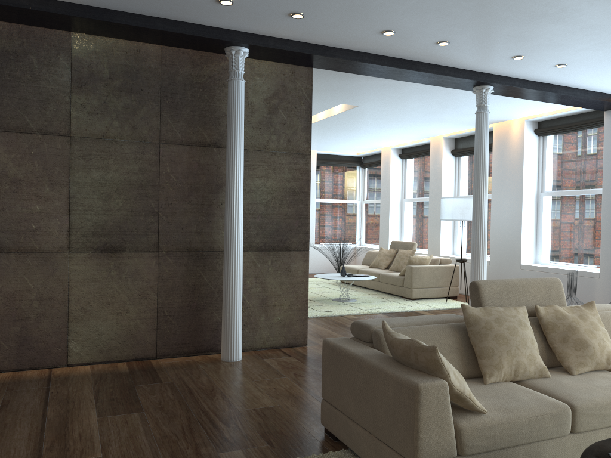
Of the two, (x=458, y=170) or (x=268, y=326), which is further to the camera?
(x=458, y=170)

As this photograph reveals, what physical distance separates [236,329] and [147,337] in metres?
0.82

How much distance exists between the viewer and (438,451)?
2.44 meters

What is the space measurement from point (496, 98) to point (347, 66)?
2.69m

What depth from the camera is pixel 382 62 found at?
5.33m

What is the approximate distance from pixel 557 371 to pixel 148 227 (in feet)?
11.5

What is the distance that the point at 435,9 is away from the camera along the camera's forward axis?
4.16 meters

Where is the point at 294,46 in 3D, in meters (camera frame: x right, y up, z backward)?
(-0.10, 1.70, -4.94)

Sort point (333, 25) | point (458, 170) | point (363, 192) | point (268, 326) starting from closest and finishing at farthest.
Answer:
point (333, 25)
point (268, 326)
point (458, 170)
point (363, 192)

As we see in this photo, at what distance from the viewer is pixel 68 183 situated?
4579mm

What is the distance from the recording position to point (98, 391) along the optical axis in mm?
3988

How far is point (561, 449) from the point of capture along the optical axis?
9.10 feet

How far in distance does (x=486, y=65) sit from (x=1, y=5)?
177 inches

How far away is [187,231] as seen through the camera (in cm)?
500

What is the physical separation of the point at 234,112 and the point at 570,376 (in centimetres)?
342

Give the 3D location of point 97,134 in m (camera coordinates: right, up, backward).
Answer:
(-1.83, 0.83, -4.66)

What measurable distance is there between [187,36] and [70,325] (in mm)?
2710

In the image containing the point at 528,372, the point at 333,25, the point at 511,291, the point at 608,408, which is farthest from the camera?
the point at 333,25

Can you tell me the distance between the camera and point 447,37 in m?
4.79

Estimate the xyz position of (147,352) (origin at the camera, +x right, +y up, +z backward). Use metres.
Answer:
(-1.46, -1.14, -4.88)

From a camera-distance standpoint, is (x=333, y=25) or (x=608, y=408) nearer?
(x=608, y=408)

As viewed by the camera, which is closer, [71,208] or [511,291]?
[511,291]

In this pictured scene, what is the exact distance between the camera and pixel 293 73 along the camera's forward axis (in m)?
5.40
